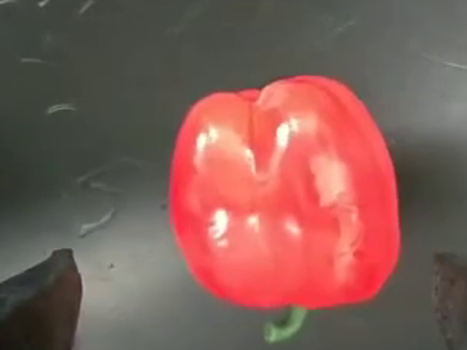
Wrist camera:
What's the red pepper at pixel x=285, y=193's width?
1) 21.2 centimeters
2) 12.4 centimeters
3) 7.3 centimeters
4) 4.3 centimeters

3

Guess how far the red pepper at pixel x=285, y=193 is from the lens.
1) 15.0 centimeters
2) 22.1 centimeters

1

